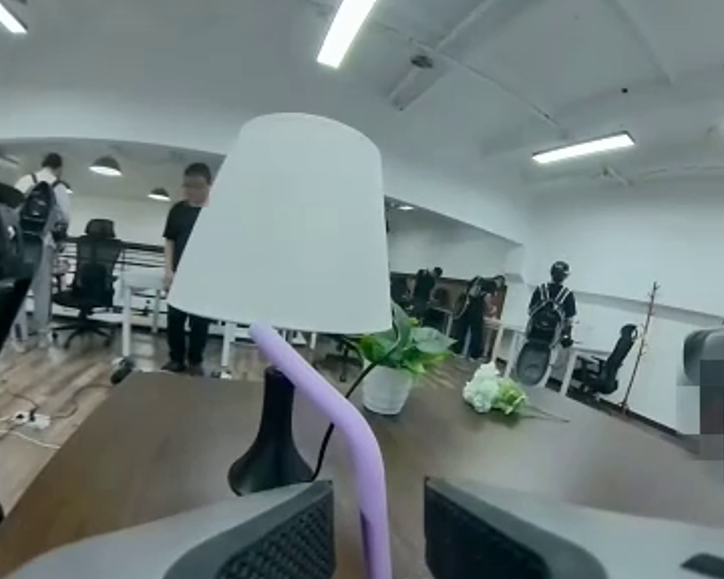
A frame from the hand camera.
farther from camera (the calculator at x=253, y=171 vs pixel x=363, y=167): No calculator visible
lilac bendy straw position in the image: x=371, y=489
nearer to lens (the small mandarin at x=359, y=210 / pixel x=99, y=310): Small mandarin not found
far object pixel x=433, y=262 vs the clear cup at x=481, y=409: Not in frame
